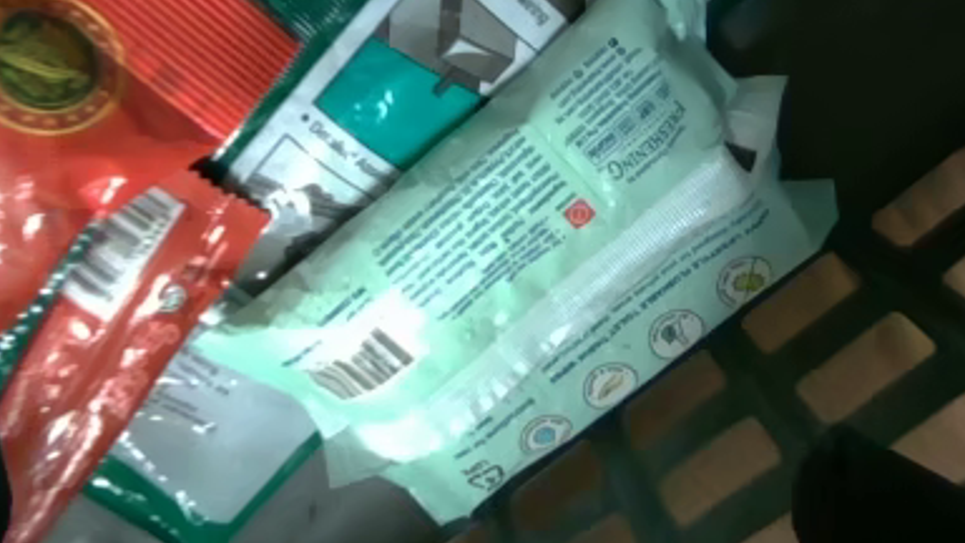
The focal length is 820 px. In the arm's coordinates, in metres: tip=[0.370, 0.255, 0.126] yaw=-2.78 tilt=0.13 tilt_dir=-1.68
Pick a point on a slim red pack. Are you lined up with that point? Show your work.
Slim red pack: pixel (152, 275)
Going straight down, the gripper lands at: (369, 204)
Gap right in the image ≈ -0.048 m
Gap up in the image ≈ -0.017 m
Image right, in the arm's axes = (cos(yaw), sin(yaw)) = (cos(-2.78), sin(-2.78)) = (-0.935, -0.354)
Image up, in the arm's axes = (-sin(yaw), cos(yaw)) = (0.354, -0.935)
Move = gap right · image right + gap up · image up = -0.048 · (-0.935, -0.354) + (-0.017) · (0.354, -0.935) = (0.039, 0.033) m
Goal = tip + move = (0.370, 0.255) + (0.039, 0.033) = (0.409, 0.288) m
Length of the move = √(0.039² + 0.033²) = 0.051 m
Lined up (within 0.02 m)? 0.051 ≥ 0.02, so no
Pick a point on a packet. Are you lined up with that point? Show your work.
Packet: pixel (581, 232)
Going straight down, the gripper lands at: (369, 204)
Gap right in the image ≈ 0.044 m
Gap up in the image ≈ -0.004 m
Image right, in the arm's axes = (cos(yaw), sin(yaw)) = (cos(-2.78), sin(-2.78)) = (-0.935, -0.354)
Image up, in the arm's axes = (-sin(yaw), cos(yaw)) = (0.354, -0.935)
Move = gap right · image right + gap up · image up = 0.044 · (-0.935, -0.354) + (-0.004) · (0.354, -0.935) = (-0.043, -0.012) m
Goal = tip + move = (0.370, 0.255) + (-0.043, -0.012) = (0.327, 0.243) m
Length of the move = √((-0.043)² + (-0.012)²) = 0.045 m
Lined up (within 0.02 m)? 0.045 ≥ 0.02, so no
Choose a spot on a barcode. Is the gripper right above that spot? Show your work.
Barcode: pixel (353, 375)
Going straight down, the gripper lands at: (369, 204)
Gap right in the image ≈ -0.004 m
Gap up in the image ≈ -0.038 m
Image right, in the arm's axes = (cos(yaw), sin(yaw)) = (cos(-2.78), sin(-2.78)) = (-0.935, -0.354)
Image up, in the arm's axes = (-sin(yaw), cos(yaw)) = (0.354, -0.935)
Move = gap right · image right + gap up · image up = -0.004 · (-0.935, -0.354) + (-0.038) · (0.354, -0.935) = (-0.010, 0.037) m
Goal = tip + move = (0.370, 0.255) + (-0.010, 0.037) = (0.360, 0.292) m
Length of the move = √((-0.010)² + 0.037²) = 0.038 m
Lined up (within 0.02 m)? 0.038 ≥ 0.02, so no
